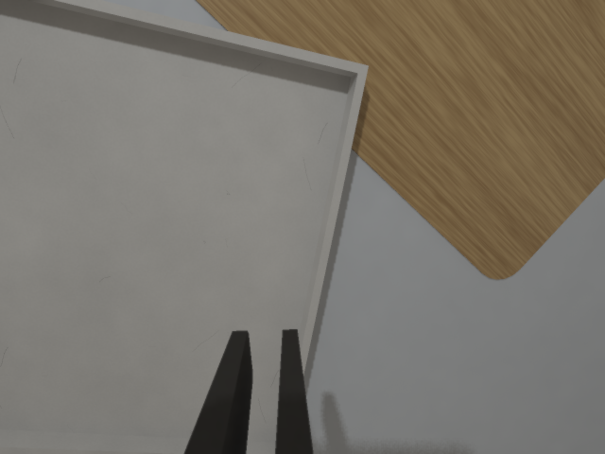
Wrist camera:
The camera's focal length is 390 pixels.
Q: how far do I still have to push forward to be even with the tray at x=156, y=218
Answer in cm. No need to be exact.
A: 6 centimetres
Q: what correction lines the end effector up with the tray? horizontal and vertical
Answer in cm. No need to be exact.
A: Left by 5 centimetres; up by 1 centimetre
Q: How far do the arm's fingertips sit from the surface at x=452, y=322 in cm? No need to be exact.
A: 13 centimetres
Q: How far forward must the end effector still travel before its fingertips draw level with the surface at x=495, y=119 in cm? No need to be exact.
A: 10 centimetres
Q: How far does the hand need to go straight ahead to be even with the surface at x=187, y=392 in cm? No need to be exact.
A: 4 centimetres
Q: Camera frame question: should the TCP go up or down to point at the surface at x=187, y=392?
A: Down
